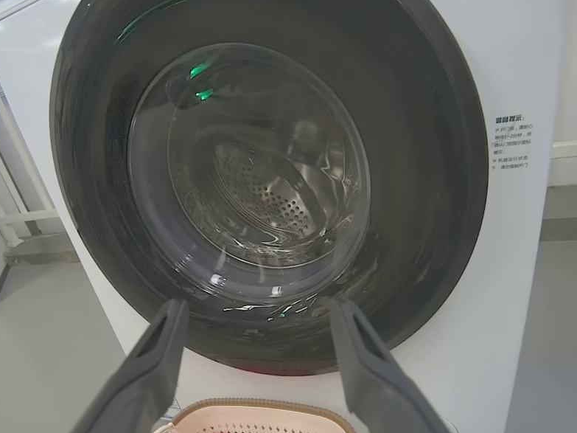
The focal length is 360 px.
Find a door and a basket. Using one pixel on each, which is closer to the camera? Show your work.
Door: pixel (418, 170), depth: about 29.6 cm
Basket: pixel (285, 428), depth: about 51.0 cm
Comparison: 29.6 < 51.0
Answer: door
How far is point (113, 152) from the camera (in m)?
0.42
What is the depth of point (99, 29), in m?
0.34
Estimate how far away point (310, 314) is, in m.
0.41
